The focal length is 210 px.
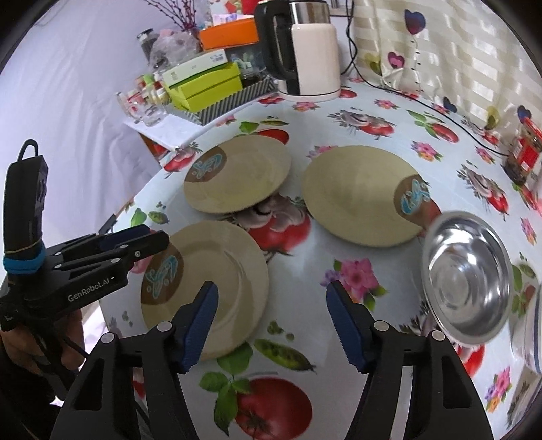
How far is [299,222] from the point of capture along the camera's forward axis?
0.22m

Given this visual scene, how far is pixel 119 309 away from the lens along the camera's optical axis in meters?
0.20

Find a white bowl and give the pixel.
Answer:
(532, 332)

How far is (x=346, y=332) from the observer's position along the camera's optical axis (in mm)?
83

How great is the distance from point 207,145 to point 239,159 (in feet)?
0.34

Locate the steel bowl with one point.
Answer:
(467, 274)

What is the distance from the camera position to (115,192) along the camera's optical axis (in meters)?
0.88

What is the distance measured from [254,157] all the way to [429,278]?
25.3 cm

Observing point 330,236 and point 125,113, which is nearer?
point 330,236

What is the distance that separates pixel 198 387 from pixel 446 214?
0.931ft

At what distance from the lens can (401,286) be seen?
16.0 centimetres

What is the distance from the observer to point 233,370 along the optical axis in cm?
15.1

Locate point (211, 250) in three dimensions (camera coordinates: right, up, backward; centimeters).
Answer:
(-6.3, -2.2, -21.7)

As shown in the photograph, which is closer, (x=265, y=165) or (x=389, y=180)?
(x=389, y=180)

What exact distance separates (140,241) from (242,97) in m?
0.42

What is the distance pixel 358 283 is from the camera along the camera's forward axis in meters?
0.17

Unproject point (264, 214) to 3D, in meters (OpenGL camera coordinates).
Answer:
(-0.006, 0.018, -0.234)

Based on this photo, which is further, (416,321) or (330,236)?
(330,236)

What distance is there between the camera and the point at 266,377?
14.4 centimetres

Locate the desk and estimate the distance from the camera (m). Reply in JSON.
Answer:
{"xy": [400, 112], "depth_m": 0.314}
